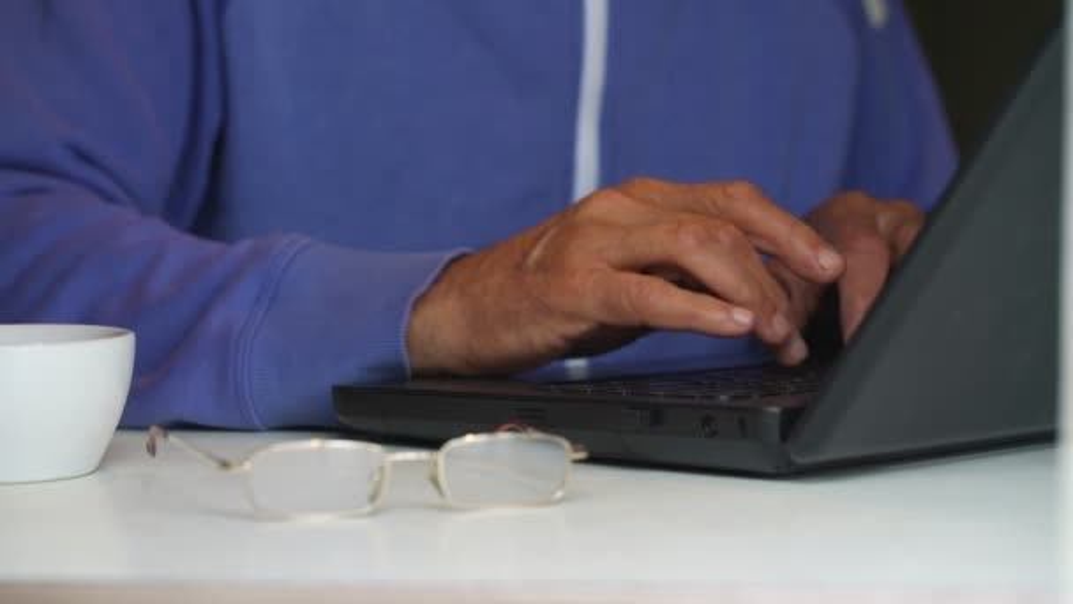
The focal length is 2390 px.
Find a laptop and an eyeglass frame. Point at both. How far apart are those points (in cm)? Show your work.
Laptop: at (874, 387), depth ≈ 93.0 cm
Eyeglass frame: at (385, 467), depth ≈ 89.8 cm
Offset in the image plane ≈ 19.1 cm
Depth offset = 93.0 − 89.8 = 3.2 cm
Total distance = √(offset in the image plane² + depth offset²) = √(19.1² + 3.2²) = 19.4 cm
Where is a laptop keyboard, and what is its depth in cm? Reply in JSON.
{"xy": [706, 385], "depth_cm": 107.6}
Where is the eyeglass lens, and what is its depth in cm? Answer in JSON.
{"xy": [316, 479], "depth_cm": 90.5}
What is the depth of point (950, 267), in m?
0.906
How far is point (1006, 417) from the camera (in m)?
1.004
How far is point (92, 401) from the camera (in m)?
1.007
